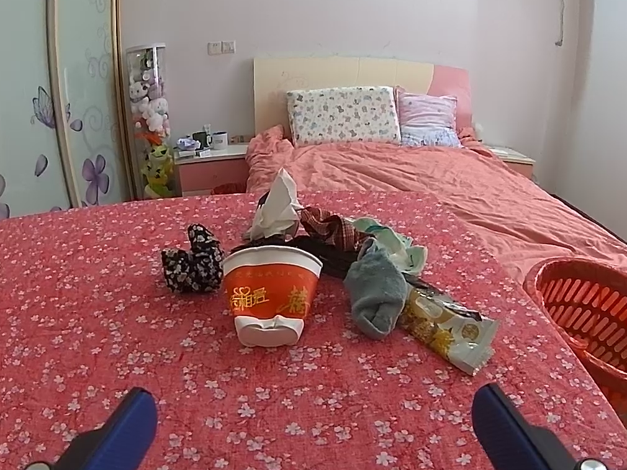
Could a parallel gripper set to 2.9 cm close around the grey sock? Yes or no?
no
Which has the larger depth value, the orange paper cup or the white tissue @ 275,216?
The white tissue is the farther one.
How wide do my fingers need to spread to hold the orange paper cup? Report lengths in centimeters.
That'd be about 7.6 cm.
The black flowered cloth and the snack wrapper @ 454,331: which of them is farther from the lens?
Looks like the black flowered cloth.
